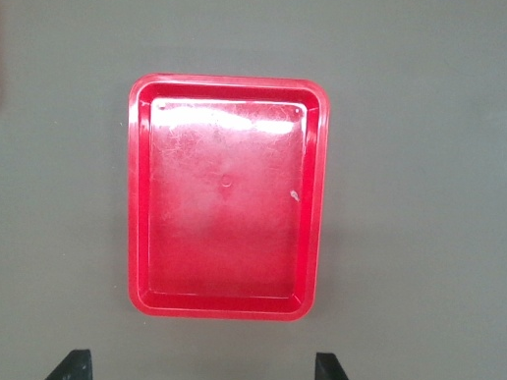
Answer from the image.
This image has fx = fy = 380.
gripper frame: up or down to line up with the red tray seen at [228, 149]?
up
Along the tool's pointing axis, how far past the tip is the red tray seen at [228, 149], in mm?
approximately 387 mm
